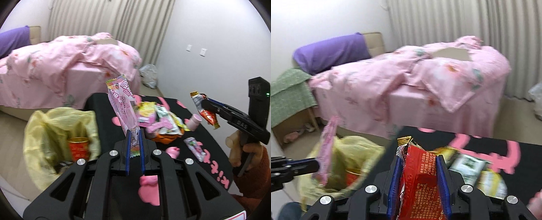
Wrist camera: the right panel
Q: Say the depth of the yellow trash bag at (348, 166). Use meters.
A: About 0.452 m from the camera.
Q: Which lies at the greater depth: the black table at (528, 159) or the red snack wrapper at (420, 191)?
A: I think the black table.
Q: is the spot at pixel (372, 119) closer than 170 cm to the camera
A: Yes
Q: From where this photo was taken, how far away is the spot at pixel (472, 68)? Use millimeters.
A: The spot at pixel (472, 68) sits about 514 mm away.
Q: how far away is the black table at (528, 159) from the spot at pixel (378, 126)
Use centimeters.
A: About 73.9 cm.
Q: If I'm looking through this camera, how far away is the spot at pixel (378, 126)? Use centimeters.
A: About 84.9 cm.
